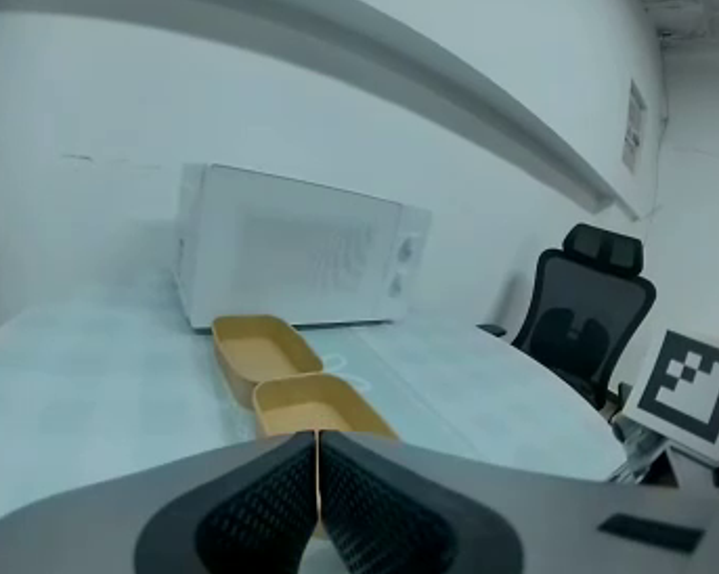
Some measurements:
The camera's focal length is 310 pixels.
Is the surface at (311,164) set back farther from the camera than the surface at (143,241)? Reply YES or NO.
YES
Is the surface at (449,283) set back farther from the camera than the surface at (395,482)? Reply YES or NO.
YES
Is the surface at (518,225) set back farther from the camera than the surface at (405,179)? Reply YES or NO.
YES
